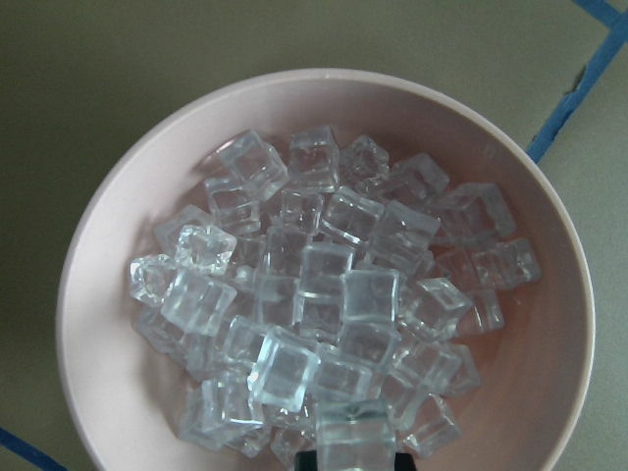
Prompt: Need depth of the point at (13, 440) from the camera. Measure in cm. Format: JSON
Response: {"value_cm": 27.7}

Prompt: The point at (224, 199) and the point at (139, 106): which of them is farther from the lens? Format: JSON
Response: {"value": "point at (139, 106)"}

Prompt: Which one is less deep in the scene, the point at (94, 218) or the point at (598, 391)? Format: JSON
Response: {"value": "point at (94, 218)"}

Prompt: what depth is the point at (329, 43) at
Measure in cm. Format: JSON
Response: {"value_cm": 25.3}

Prompt: What's the z-distance of the point at (16, 102) from the camera? Measure in cm. Format: JSON
Response: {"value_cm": 25.7}

Prompt: How much distance lies between the point at (329, 43) and the point at (13, 440), point to point? Measure in cm. Format: JSON
Response: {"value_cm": 30.4}

Prompt: dist the point at (16, 102) to the point at (94, 218)? Measure in cm. Format: JSON
Response: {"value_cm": 14.5}

